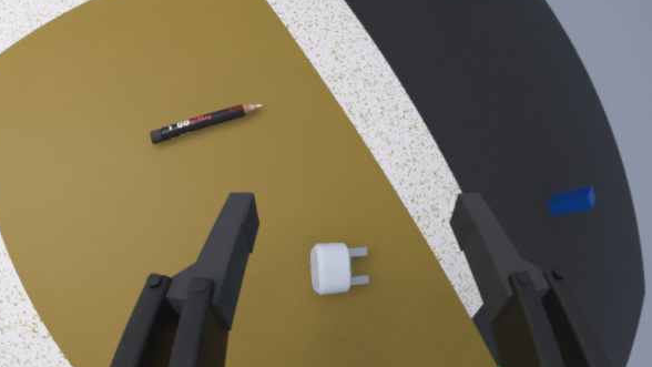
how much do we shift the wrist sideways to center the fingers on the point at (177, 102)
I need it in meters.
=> Left 0.129 meters.
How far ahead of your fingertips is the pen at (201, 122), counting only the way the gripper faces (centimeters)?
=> 10.2 centimeters.
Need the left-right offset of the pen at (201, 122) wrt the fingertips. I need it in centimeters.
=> Left 10.5 centimeters.
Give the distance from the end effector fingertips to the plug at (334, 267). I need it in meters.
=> 0.104 meters.
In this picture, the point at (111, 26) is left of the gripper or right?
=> Left.
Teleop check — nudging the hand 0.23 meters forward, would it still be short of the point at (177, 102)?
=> No.
